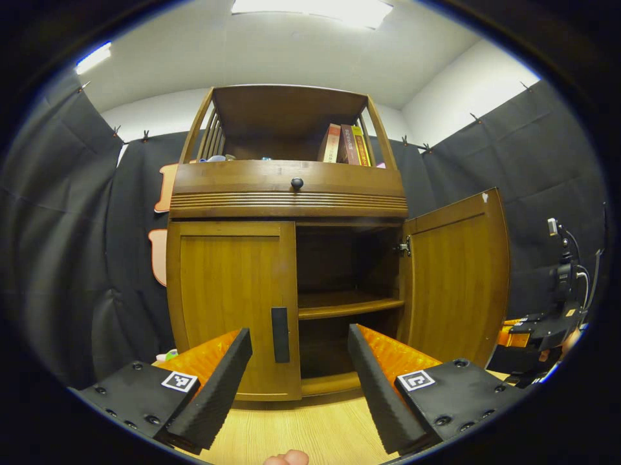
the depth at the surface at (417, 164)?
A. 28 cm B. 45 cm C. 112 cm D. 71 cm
C
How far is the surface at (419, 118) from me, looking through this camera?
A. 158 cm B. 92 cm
A
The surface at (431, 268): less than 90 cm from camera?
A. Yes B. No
A
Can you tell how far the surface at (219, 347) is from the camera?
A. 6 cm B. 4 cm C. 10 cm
C
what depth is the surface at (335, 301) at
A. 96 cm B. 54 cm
B
